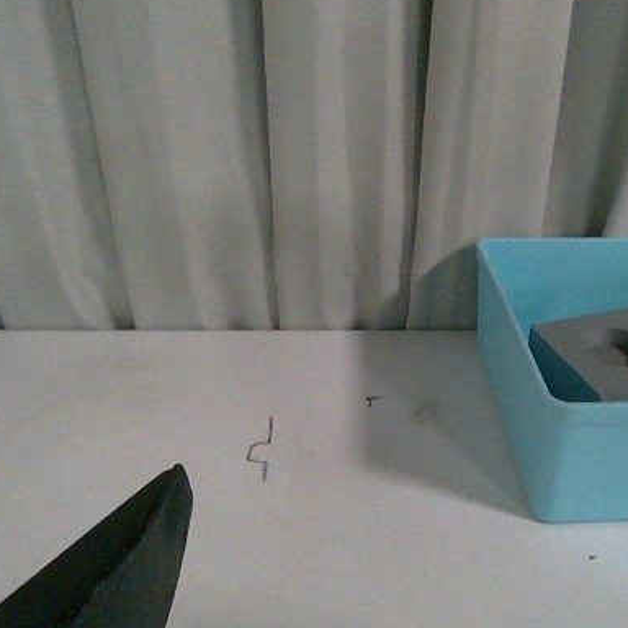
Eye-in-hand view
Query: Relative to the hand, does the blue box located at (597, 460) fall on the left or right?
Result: right
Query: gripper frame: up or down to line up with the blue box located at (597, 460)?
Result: down
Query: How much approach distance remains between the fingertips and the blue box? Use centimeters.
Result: 21.9 cm
